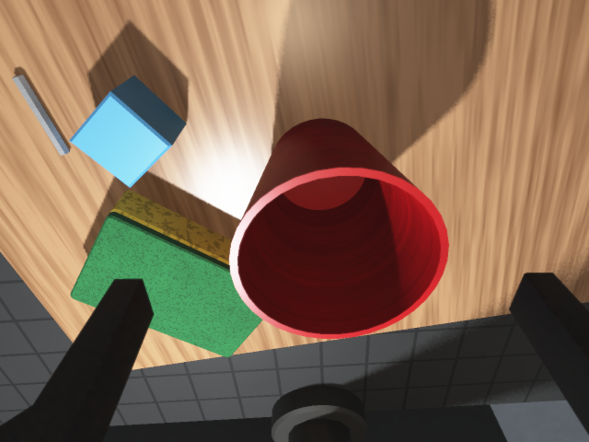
> Which way must you shift to be aligned with the cup: left or right?
The cup? right.
> Estimate how far the driver bit sits to the left or right of the gripper tips. (in centimetres) No need to be exact.
That's 14 cm left.
> How far does the hand have to reach forward to get level with point (51,186)? (in centimetres) No need to be exact.
Point (51,186): 12 cm.
> Determine the axial distance between the fingertips and the sponge at (169,273). (in centimetres) No need to be exact.
Close to 9 cm.
> Should you shift left or right to be lined up with the sponge at (169,273)?
Left, as far as I can tell.
> Forward gap along the approach axis between gripper tips and the cup? (in centimetres) No need to be exact.
The cup is 9 cm ahead.
> How far is the driver bit beyond where the jaws currently end, along the gripper axis? (in centimetres) No need to be exact.
Around 12 cm forward.
